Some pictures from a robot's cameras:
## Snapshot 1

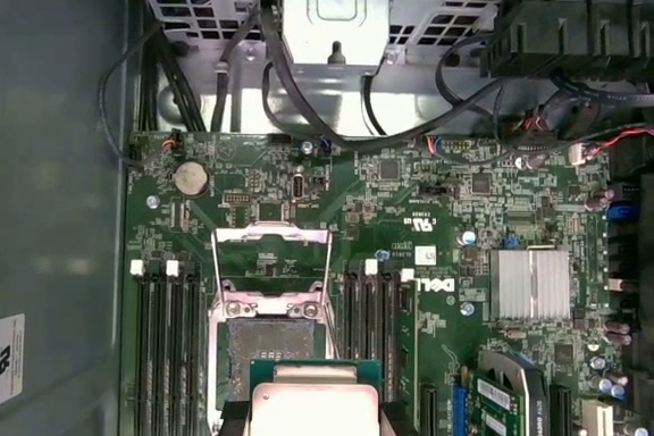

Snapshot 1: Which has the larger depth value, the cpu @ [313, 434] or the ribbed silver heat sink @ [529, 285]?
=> The ribbed silver heat sink.
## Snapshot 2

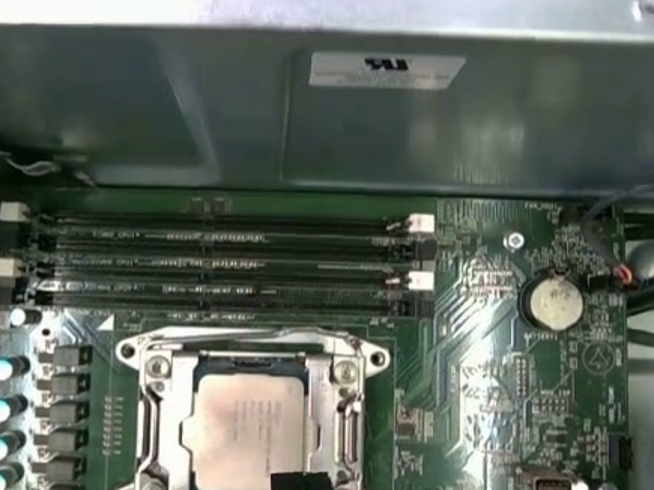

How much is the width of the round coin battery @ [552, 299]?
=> 2.3 cm.
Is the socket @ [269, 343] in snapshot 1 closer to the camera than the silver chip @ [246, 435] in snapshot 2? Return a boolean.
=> False
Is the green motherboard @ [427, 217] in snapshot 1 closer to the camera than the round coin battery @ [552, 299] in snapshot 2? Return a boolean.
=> False
